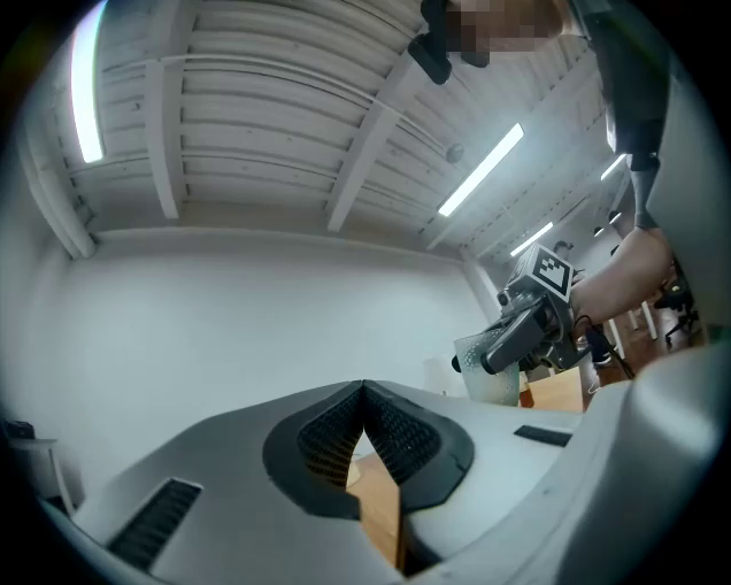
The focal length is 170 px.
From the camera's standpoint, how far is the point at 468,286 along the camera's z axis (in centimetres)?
309.5

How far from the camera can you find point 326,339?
4.633 feet

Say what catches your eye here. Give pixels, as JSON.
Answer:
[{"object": "cup", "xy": [493, 386]}]

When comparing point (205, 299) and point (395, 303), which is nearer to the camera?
point (205, 299)

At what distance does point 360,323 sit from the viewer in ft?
5.35

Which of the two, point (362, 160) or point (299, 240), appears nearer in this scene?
point (362, 160)

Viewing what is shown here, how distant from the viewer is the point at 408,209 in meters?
2.22

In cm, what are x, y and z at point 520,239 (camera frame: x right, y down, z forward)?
(403.5, -136.9, 353.1)

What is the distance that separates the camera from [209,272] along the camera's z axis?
3.797 feet

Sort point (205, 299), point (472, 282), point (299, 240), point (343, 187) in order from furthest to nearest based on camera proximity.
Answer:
point (472, 282) → point (299, 240) → point (343, 187) → point (205, 299)

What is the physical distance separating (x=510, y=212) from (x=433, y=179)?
2098 millimetres

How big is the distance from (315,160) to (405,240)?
1.63m

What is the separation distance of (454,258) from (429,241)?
912 millimetres

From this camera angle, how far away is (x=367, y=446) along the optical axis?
111.5 centimetres

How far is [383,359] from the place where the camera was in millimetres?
1561

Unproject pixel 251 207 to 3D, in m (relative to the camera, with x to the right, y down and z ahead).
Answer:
(-1.174, -0.872, 1.482)

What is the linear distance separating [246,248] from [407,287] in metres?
1.85

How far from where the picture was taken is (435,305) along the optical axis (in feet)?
7.53
